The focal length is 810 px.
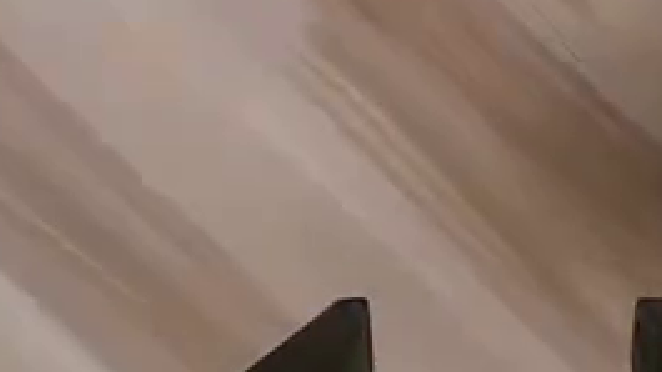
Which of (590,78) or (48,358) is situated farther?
(48,358)

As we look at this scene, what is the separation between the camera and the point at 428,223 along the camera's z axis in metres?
0.24

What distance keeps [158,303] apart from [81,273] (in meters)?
0.03

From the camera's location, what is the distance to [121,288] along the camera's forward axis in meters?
0.26

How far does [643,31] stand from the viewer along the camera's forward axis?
0.23 meters

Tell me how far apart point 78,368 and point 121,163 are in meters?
0.07

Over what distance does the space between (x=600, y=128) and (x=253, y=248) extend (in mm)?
110

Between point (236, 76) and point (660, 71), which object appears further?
point (236, 76)

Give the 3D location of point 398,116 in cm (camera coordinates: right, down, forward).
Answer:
(2.1, -2.1, 24.2)

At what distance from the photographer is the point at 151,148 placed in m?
0.26

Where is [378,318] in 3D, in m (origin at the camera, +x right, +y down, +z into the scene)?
(0.015, 0.040, 0.244)

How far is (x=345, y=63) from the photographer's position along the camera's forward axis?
244 mm

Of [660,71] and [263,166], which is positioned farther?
[263,166]

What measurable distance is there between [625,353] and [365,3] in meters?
0.13

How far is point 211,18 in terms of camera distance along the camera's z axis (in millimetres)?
251

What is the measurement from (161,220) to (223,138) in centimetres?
3.2

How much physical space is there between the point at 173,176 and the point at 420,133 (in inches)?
3.00

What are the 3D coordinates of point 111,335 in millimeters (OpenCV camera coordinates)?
(-66, 46, 259)

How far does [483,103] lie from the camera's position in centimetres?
23.7

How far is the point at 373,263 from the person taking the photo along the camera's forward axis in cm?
24.4

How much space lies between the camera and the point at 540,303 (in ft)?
0.77
